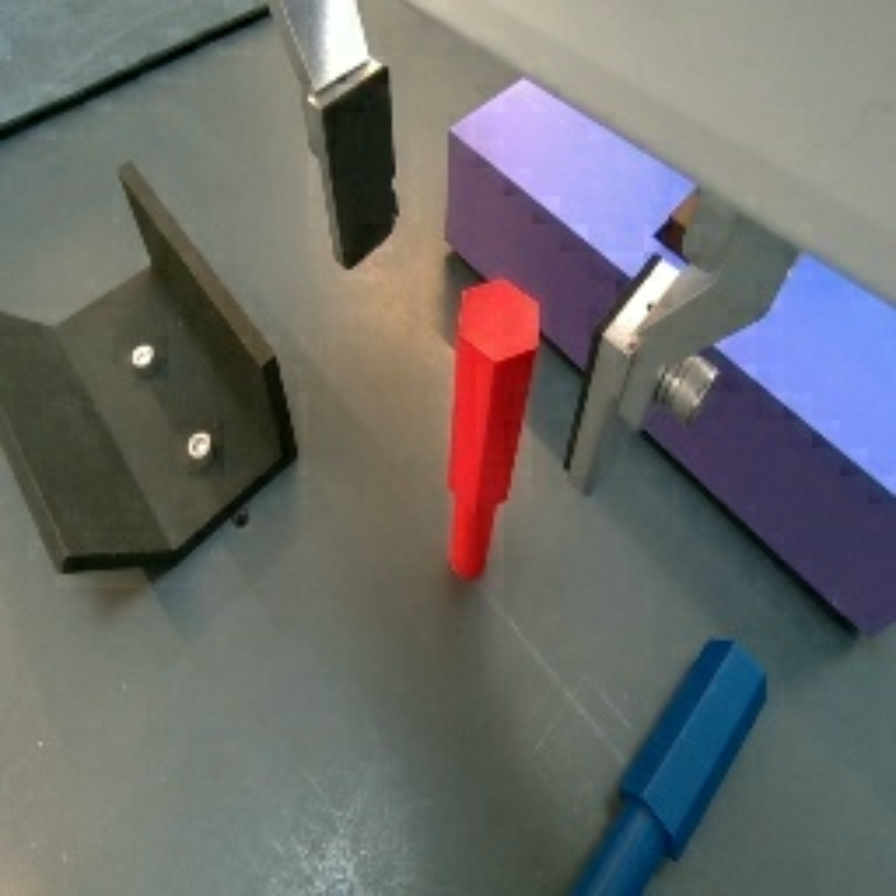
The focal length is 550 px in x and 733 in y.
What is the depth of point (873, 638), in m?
0.209
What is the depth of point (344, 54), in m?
0.149
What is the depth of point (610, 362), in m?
0.112
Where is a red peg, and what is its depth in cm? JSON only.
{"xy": [498, 323], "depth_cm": 13.6}
